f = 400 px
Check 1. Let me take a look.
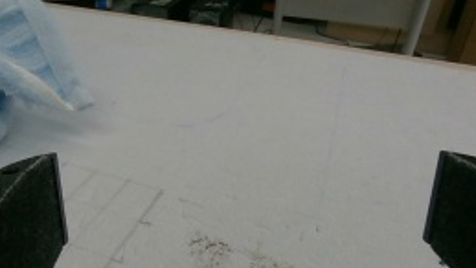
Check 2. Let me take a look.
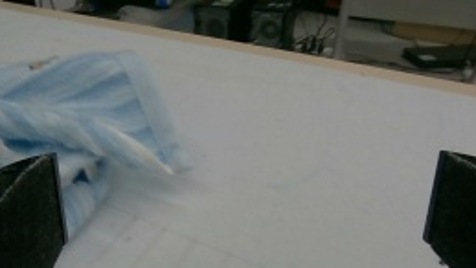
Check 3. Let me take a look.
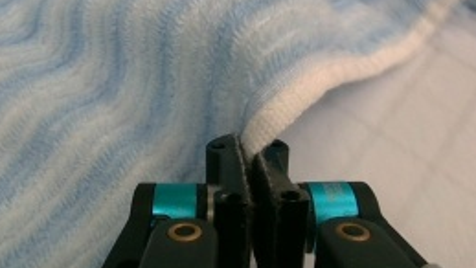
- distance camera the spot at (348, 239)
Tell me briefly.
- Maybe 0.069 m.
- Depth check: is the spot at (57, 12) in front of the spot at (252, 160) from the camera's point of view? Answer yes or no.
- No.
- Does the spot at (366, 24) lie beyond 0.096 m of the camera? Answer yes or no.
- Yes.
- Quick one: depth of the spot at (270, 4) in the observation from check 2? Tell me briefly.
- 1.748 m.
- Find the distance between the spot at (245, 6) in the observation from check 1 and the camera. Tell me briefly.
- Estimated at 2.672 m.
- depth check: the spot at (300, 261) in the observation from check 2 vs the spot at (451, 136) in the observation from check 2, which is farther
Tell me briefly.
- The spot at (451, 136) in the observation from check 2, it's more distant.
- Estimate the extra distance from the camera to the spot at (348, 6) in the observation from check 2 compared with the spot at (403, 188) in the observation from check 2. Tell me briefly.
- The gap is 1.515 m.
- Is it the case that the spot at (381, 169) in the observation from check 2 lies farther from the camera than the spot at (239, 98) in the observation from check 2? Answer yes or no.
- No.
